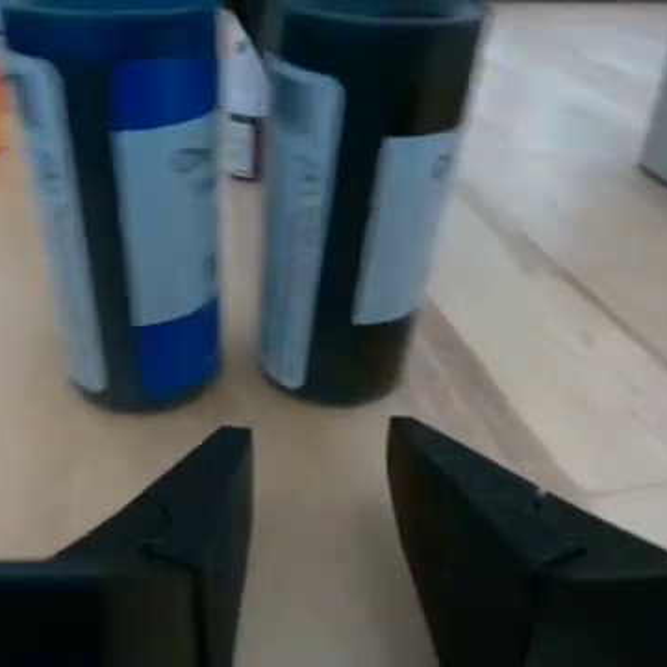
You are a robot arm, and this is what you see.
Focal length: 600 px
If the image were flipped left-to-right, on which side of the dark bottle located at <364, 204> would the blue bottle located at <130, 204> be, left or right?
=> Right.
If a box is put right beside the blue bottle located at <130, 204> on its left-hand side in the picture, is it horizontally closer to the dark bottle located at <364, 204> than the blue bottle located at <130, 204> is?
=> No.
